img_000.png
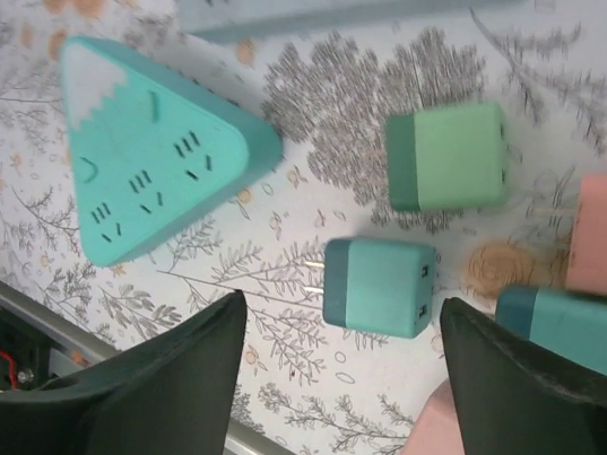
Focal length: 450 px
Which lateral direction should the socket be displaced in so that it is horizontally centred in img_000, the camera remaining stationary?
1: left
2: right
2
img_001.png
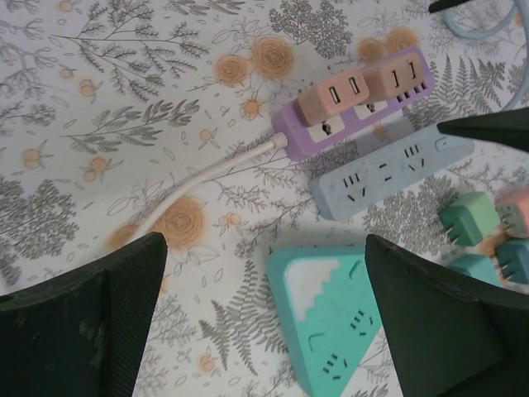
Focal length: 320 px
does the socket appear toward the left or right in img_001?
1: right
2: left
1
